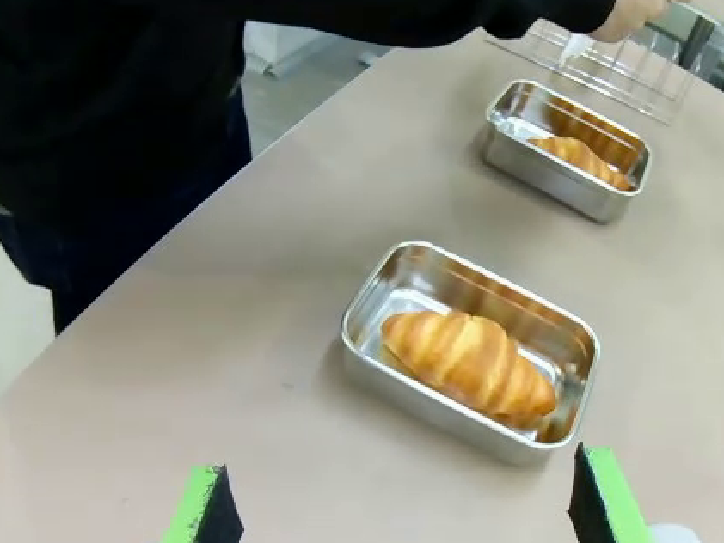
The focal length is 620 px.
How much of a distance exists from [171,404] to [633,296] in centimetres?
44.0

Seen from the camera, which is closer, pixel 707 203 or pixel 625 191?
pixel 625 191

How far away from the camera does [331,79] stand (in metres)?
2.351

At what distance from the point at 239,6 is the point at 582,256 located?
41.8 cm

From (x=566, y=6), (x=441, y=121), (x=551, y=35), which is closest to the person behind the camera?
(x=566, y=6)

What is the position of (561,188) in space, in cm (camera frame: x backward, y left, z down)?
(-62.4, -20.7, -8.8)

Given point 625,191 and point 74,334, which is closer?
point 74,334

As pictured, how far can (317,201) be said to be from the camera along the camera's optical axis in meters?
0.586

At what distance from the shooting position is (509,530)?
410 mm

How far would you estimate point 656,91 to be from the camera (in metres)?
0.869

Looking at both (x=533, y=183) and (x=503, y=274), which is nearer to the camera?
(x=503, y=274)

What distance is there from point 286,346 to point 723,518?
393mm

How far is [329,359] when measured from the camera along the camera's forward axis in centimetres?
47.9

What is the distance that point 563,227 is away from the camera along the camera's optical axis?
24.51 inches

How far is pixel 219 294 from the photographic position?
0.499m

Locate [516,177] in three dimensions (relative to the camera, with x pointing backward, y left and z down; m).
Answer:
(-0.659, -0.167, -0.102)

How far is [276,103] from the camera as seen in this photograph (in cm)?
219.3

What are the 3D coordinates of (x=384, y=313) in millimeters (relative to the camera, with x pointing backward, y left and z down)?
(-508, -18, 34)

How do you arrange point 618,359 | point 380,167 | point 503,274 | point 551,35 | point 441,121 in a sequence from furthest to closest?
point 551,35, point 441,121, point 380,167, point 503,274, point 618,359

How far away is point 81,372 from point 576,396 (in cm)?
37.4

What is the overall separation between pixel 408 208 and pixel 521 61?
38.3cm

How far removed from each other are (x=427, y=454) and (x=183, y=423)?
178 millimetres

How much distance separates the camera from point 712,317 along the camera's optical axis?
582 mm
